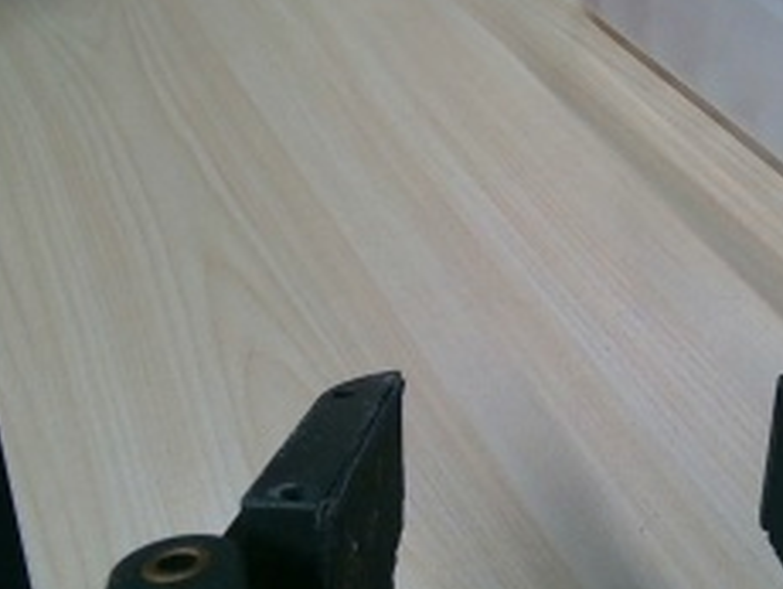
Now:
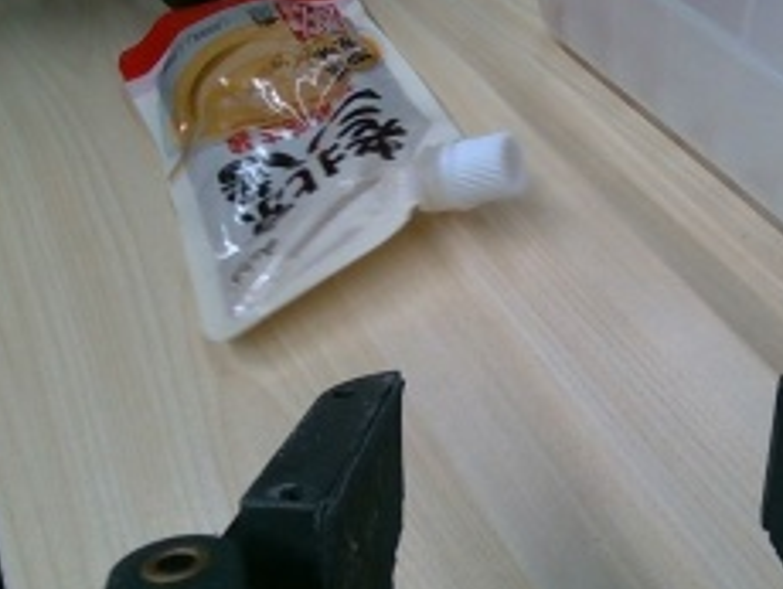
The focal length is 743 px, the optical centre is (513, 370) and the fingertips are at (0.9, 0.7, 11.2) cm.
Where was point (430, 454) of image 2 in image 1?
[465, 441]
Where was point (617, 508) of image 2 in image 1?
[661, 498]
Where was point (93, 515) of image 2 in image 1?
[117, 500]
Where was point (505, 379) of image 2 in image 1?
[541, 363]
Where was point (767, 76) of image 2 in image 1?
out of view
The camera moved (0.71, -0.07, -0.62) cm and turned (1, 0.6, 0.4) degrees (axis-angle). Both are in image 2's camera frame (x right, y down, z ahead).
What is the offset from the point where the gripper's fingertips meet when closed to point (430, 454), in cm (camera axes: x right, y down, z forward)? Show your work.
Match in image 1: (465, 441)
Lens distortion: small
Corrected for the turn = (465, 441) rotated by (-1, -0.6, -0.4) degrees = (458, 455)
Parallax in x = 458 − 430 = 28 px
Pixels from centre = 458 − 513 = -55 px
Depth = (focal length × move right − pixels from centre × move ahead) ÷ parallax = (743 × 0.71 − (-55) × (-0.62)) ÷ 28 = (527.53 − 34.1) ÷ 28 = 493.43 ÷ 28 = 17.6 cm
Right of the camera = (x − centre x) × depth ÷ focal length = (430 − 513) × 17.6 ÷ 743 = -2.0 cm
Down from the camera = (y − centre y) × depth ÷ focal length = (454 − 370) × 17.6 ÷ 743 = 2.0 cm
From the fingertips = (right, down, depth) − fingertips = (-2.0, 2.0, 17.6) − (0.9, 0.7, 11.2) = (-2.9, 1.3, 6.4) cm
Between the fingers? no
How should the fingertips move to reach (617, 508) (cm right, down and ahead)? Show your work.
Match in image 1: (661, 498)
Lens distortion: small
Corrected for the turn = (661, 498) rotated by (-1, -0.6, -0.4) degrees = (654, 510)
Parallax in x = 654 − 617 = 37 px
Pixels from centre = 654 − 513 = 141 px
Depth = (focal length × move right − pixels from centre × move ahead) ÷ parallax = (743 × 0.71 − 141 × (-0.62)) ÷ 37 = (527.53 − (-87.42)) ÷ 37 = 614.95 ÷ 37 = 16.6 cm
Right of the camera = (x − centre x) × depth ÷ focal length = (617 − 513) × 16.6 ÷ 743 = 2.3 cm
Down from the camera = (y − centre y) × depth ÷ focal length = (508 − 370) × 16.6 ÷ 743 = 3.1 cm
From the fingertips = (right, down, depth) − fingertips = (2.3, 3.1, 16.6) − (0.9, 0.7, 11.2) = (1.4, 2.4, 5.4) cm
Between the fingers? no
